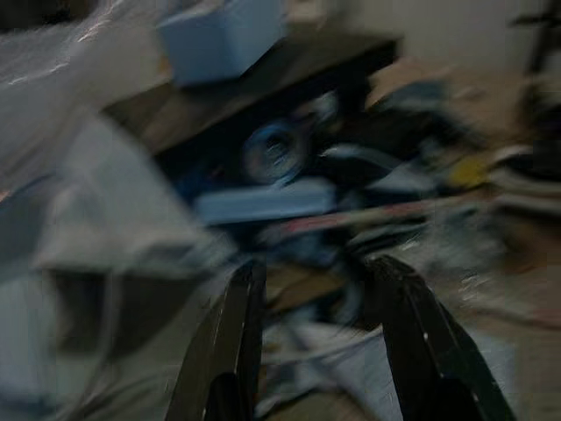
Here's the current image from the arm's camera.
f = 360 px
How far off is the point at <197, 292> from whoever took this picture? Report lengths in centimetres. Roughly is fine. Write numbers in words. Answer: nineteen centimetres
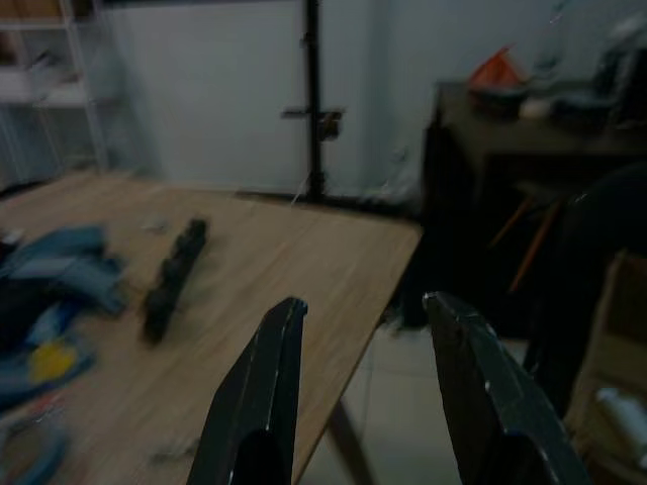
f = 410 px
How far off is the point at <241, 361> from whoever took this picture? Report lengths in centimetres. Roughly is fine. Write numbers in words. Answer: eight centimetres
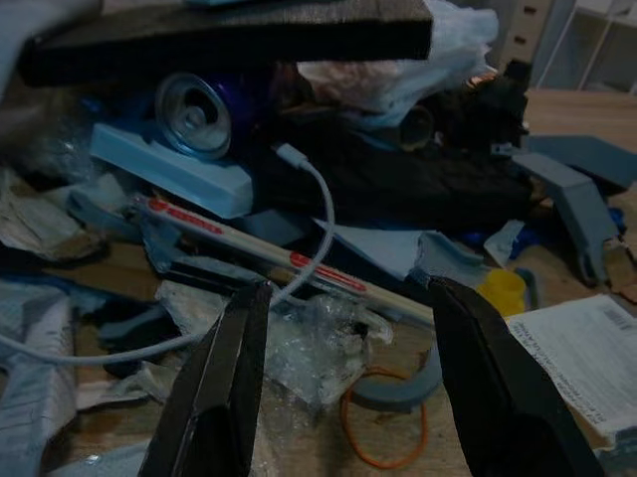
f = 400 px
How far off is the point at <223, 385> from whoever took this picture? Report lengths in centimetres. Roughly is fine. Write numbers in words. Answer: seven centimetres
